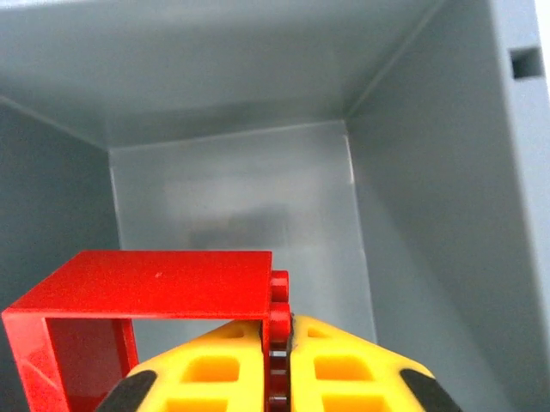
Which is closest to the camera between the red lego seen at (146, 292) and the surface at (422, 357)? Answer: The nearer one is the red lego seen at (146, 292).
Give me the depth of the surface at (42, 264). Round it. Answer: It's roughly 12 cm from the lens.
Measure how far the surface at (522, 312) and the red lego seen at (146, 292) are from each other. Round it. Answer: My estimate is 8 cm.
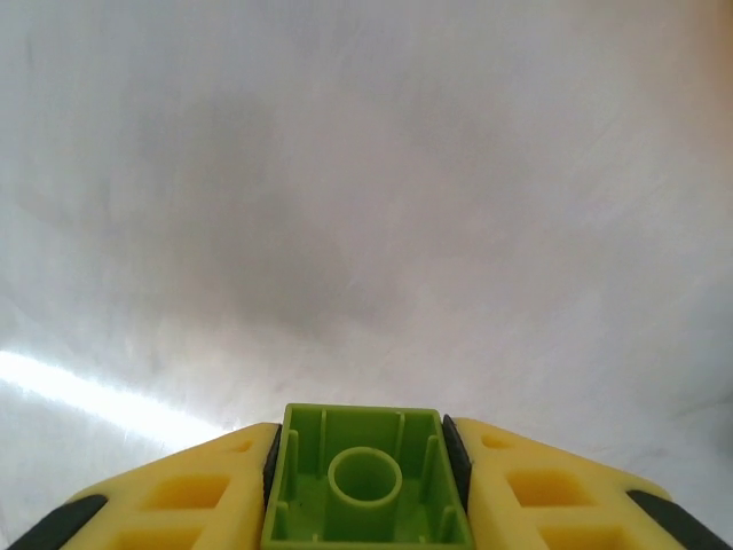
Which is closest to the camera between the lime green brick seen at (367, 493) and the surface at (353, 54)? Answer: The nearer one is the lime green brick seen at (367, 493).
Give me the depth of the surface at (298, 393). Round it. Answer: It's roughly 13 cm from the lens.
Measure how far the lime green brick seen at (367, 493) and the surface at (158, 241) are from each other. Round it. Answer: My estimate is 7 cm.
